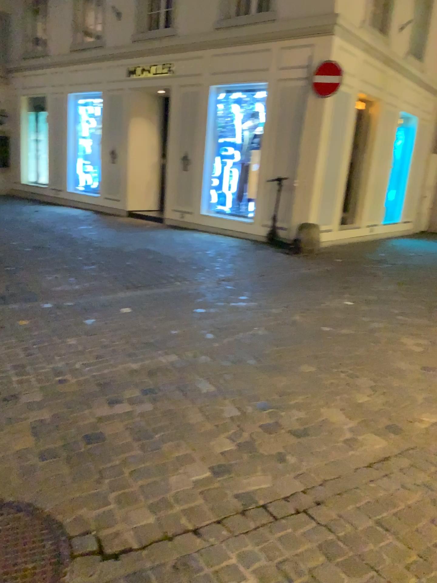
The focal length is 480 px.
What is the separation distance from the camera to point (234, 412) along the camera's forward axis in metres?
2.72

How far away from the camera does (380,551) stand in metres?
1.78

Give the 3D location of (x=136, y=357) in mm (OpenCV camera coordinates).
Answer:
(-559, 500, 3338)

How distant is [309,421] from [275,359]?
2.78 feet

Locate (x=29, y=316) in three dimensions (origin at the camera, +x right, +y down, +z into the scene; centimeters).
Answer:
(-156, 26, 402)

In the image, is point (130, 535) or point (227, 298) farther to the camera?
point (227, 298)

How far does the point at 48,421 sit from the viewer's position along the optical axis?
246 cm

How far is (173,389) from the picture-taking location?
293 cm

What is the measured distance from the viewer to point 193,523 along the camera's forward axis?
74.2 inches

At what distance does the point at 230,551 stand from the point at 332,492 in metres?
0.59

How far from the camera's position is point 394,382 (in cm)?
328

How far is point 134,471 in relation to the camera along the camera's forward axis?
2.14 metres

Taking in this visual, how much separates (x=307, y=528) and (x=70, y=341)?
224 centimetres

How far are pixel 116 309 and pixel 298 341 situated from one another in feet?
5.39

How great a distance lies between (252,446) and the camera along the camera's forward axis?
2.41 m

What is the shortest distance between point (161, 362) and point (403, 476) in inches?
65.5

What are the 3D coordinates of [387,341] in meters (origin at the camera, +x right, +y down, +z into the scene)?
(1.41, 0.47, 4.03)

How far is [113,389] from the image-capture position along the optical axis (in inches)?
112

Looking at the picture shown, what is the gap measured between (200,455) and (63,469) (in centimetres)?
62
